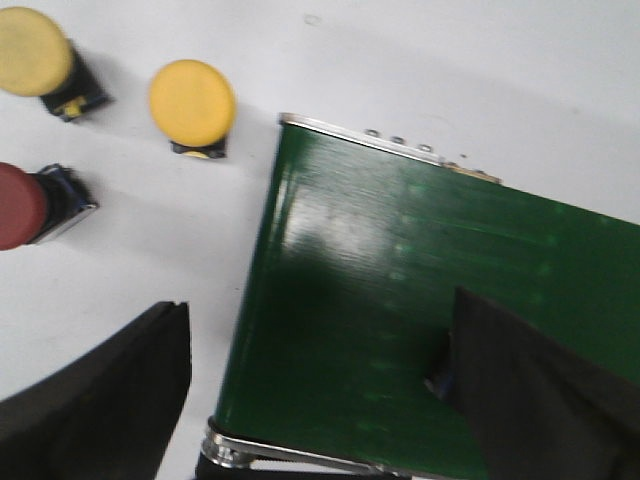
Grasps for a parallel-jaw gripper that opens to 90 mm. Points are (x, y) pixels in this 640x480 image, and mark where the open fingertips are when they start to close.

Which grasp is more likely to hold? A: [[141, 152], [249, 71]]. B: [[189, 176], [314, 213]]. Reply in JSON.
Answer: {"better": "A", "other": "finger_hits_object"}

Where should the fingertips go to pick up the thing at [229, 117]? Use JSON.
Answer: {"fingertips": [[144, 141], [249, 86]]}

